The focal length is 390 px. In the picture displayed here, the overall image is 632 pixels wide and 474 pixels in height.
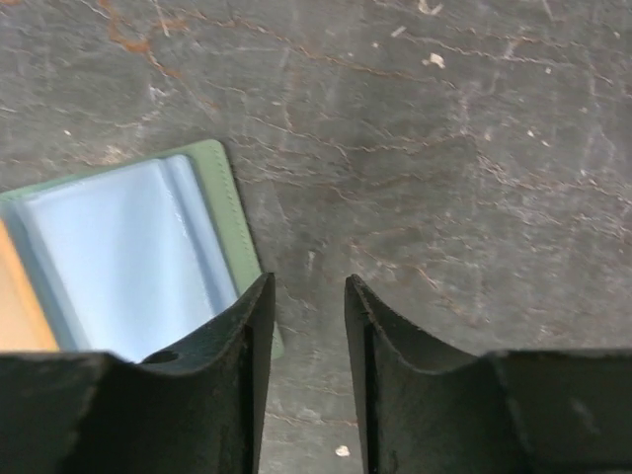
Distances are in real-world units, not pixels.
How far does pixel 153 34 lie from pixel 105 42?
0.063 ft

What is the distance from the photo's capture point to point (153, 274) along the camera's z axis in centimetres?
16.2

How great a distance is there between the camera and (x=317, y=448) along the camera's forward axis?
0.20 metres

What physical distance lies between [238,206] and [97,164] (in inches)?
2.38

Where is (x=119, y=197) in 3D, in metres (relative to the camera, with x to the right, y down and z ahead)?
(-0.080, -0.017, 0.159)

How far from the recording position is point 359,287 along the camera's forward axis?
0.13 metres

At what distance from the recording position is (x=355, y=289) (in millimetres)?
125

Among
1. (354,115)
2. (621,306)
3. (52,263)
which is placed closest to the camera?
(52,263)

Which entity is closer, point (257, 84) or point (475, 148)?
point (257, 84)

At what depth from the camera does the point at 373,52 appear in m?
0.18

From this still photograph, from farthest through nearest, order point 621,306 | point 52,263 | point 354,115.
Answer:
point 621,306 > point 354,115 > point 52,263

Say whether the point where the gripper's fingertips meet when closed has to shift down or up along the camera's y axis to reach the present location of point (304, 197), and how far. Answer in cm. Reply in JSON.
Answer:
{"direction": "up", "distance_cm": 3.6}

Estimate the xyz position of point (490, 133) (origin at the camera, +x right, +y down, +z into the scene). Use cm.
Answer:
(9.0, -5.3, 19.6)

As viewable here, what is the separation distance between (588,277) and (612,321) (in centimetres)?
3.5

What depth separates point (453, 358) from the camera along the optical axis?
72 mm

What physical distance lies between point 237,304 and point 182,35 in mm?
119

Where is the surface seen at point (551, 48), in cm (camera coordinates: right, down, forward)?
(12.2, -9.7, 19.6)

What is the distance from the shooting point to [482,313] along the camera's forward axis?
209mm

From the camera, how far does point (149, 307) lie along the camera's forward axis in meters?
0.16

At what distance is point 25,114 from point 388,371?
169 millimetres

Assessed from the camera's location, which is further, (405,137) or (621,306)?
(621,306)

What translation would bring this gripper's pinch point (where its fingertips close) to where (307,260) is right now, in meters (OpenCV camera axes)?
(-0.001, -0.007, 0.035)

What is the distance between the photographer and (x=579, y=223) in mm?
214

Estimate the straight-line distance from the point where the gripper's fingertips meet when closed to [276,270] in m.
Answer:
0.04

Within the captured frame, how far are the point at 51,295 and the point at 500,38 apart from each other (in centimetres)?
23.6

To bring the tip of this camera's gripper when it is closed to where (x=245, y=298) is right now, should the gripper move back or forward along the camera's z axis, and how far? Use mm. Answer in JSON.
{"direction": "back", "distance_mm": 32}
